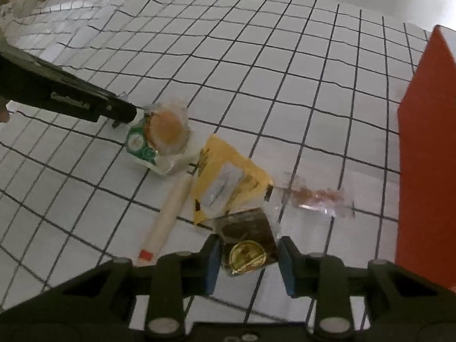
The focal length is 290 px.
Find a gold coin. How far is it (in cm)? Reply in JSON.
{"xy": [247, 256], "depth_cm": 13.3}
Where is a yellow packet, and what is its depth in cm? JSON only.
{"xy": [229, 182], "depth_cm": 19.3}
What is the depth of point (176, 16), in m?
0.388
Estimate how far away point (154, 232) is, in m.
0.199
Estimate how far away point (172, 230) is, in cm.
20.6
